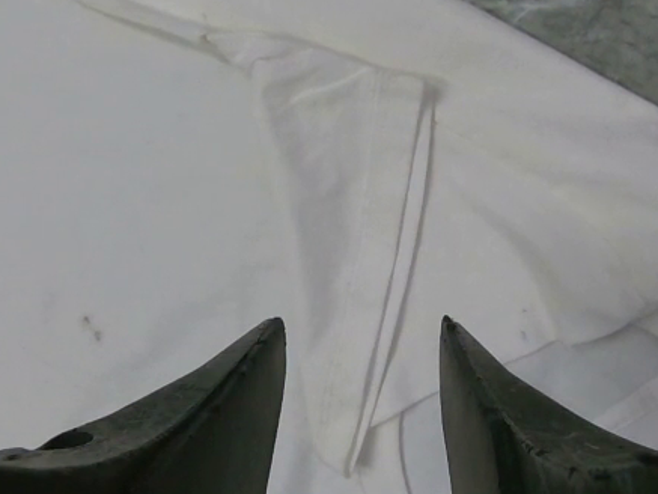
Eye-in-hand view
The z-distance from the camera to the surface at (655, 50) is 22.7 cm.
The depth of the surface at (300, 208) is 28.2 cm.
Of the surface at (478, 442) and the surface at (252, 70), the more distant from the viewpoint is the surface at (252, 70).
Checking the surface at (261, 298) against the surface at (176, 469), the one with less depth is the surface at (176, 469).
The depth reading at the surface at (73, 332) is 33.7 cm.
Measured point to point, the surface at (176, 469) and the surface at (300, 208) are 21.2 cm apart.
